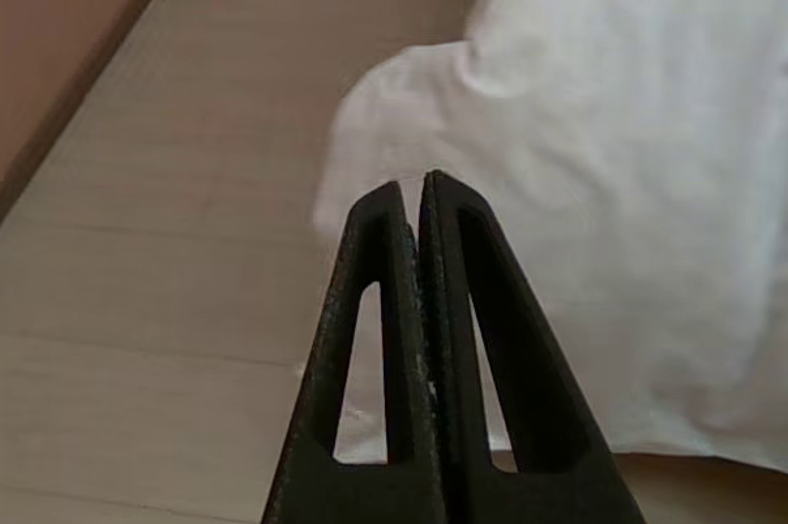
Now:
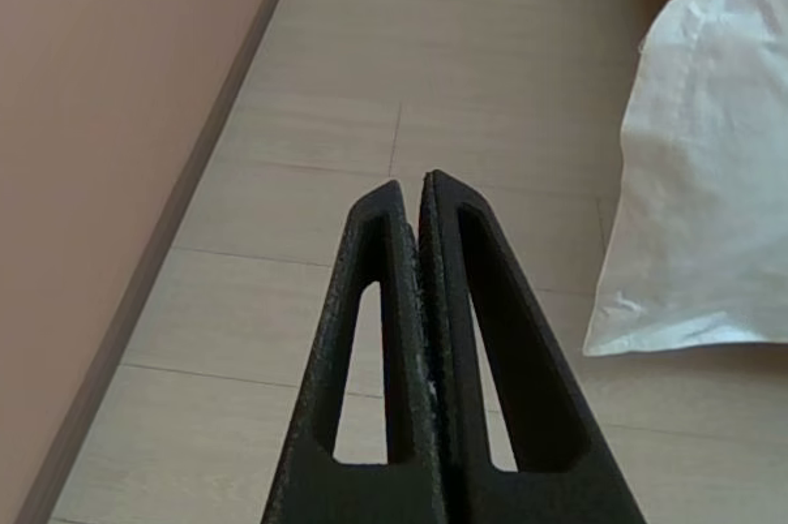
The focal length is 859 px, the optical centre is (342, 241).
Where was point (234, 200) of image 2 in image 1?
[18, 268]
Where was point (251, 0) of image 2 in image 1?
[77, 42]
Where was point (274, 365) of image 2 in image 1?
[11, 466]
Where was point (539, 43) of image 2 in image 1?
hidden
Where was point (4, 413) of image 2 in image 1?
out of view
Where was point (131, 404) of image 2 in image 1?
out of view
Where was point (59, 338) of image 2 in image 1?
out of view
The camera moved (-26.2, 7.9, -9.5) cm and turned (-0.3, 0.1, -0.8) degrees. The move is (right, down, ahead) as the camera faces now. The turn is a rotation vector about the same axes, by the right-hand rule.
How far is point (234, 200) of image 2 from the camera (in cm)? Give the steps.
In image 1: (18, 268)
Lens distortion: small
Without the rotation = (18, 268) rotated by (0.3, -0.1, 0.8) degrees = (16, 259)
Disparity in x = 16 - 234 = -218 px
Pixels from centre = 16 - 342 = -326 px
Depth = (focal length · move right - pixels from centre · move ahead) / disparity = (859 · (-26.2) - (-326) · (-9.5)) / (-218) = (-22505.8 - 3097) / (-218) = -25602.8 / (-218) = 117.4 cm
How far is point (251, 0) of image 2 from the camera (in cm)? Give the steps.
In image 1: (77, 42)
Lens distortion: small
Without the rotation = (77, 42) rotated by (0.3, -0.1, 0.8) degrees = (78, 33)
Disparity in x = 78 - 251 = -173 px
Pixels from centre = 78 - 342 = -264 px
Depth = (focal length · move right - pixels from centre · move ahead) / disparity = (859 · (-26.2) - (-264) · (-9.5)) / (-173) = (-22505.8 - 2508) / (-173) = -25013.8 / (-173) = 144.6 cm
